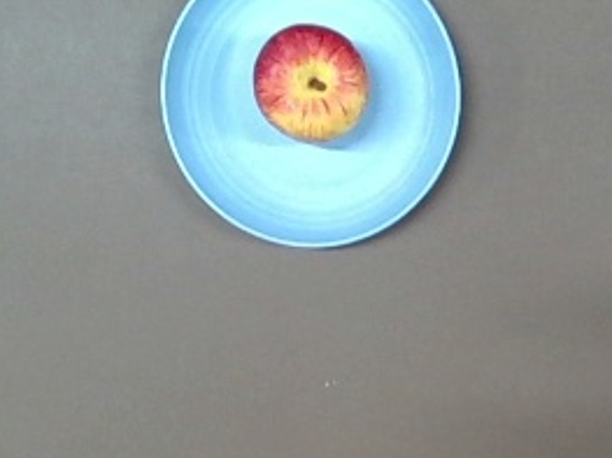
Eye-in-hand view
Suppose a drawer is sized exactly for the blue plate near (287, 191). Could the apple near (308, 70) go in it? Yes.
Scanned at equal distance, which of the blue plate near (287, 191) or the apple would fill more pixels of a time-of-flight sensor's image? The blue plate.
